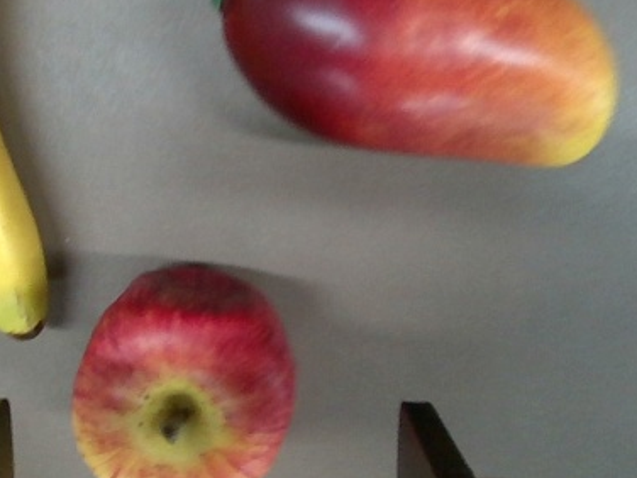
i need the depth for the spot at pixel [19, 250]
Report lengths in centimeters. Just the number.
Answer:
20.4
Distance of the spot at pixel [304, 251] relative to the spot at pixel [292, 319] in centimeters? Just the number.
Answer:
2.6
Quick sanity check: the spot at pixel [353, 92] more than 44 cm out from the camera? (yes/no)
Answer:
no
